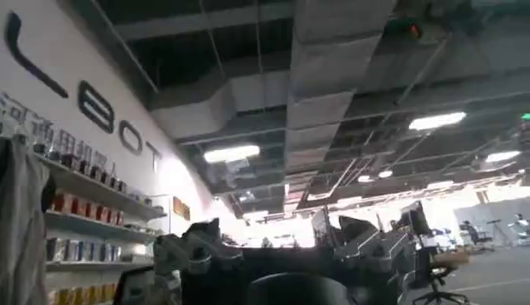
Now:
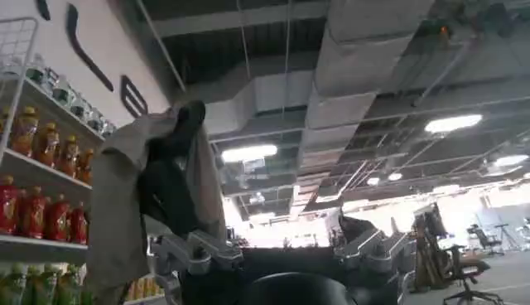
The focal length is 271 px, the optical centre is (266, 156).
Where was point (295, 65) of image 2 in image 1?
[271, 66]
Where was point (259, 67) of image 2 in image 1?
[234, 68]
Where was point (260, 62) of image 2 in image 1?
[235, 63]
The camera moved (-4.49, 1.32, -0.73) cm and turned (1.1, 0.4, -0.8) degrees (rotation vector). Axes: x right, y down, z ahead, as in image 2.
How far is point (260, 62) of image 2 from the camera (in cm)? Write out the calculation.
Match in image 1: (235, 63)
Lens distortion: small
Without the rotation = (235, 63) rotated by (-1.1, -0.4, 0.8) degrees = (235, 68)
Disparity in x = 235 - 260 = -25 px
Pixels from centre = 235 - 266 = -31 px
Depth = (focal length · move right - pixels from centre · move ahead) / disparity = (271 · (-4.49) - (-31) · (-0.73)) / (-25) = (-1216.79 - 22.63) / (-25) = -1239.42 / (-25) = 49.6 cm
